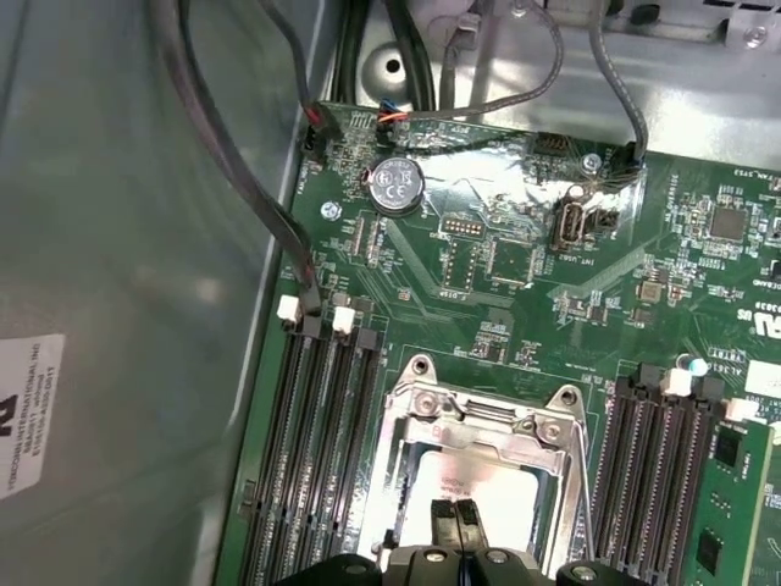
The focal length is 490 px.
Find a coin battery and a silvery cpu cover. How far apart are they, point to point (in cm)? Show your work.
Coin battery: at (397, 183), depth ≈ 18.3 cm
Silvery cpu cover: at (415, 421), depth ≈ 17.7 cm
Offset across the image ≈ 8.8 cm
Depth offset = 18.3 − 17.7 = 0.6 cm
Total distance = √(offset across the image² + depth offset²) = √(8.8² + 0.6²) = 8.8 cm
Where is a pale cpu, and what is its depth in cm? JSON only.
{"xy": [488, 477], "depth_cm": 17.2}
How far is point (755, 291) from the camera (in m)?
0.173
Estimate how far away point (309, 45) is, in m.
0.186
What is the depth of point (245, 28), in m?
0.139
